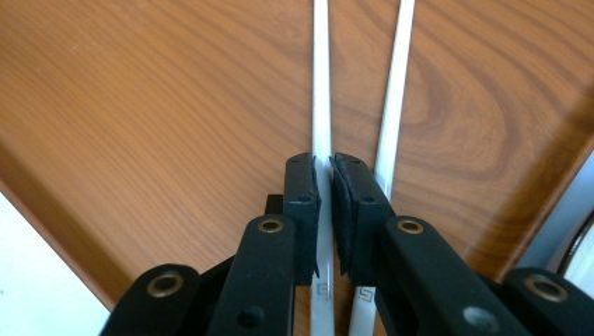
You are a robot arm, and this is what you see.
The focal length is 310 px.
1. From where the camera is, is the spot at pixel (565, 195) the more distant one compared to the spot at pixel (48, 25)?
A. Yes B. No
B. No
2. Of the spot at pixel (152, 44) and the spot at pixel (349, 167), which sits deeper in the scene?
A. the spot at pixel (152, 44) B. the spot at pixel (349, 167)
A. the spot at pixel (152, 44)
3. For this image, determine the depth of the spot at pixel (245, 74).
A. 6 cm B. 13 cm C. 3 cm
B. 13 cm
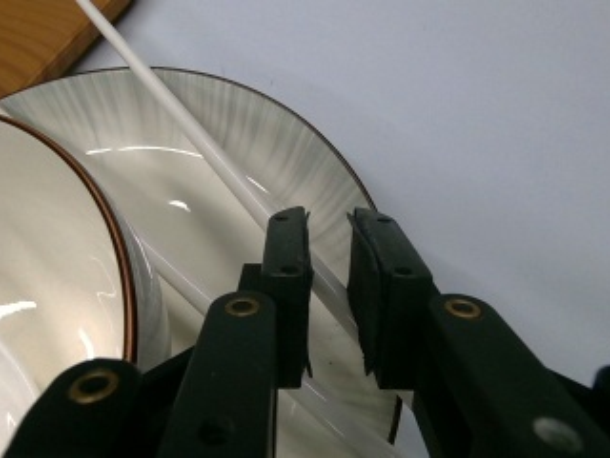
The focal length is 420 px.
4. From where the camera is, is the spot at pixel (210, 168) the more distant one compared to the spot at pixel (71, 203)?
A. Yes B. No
A. Yes
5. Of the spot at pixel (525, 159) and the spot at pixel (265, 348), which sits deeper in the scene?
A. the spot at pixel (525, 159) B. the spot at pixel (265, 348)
A. the spot at pixel (525, 159)
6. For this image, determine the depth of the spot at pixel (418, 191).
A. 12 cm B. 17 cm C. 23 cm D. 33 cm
B. 17 cm
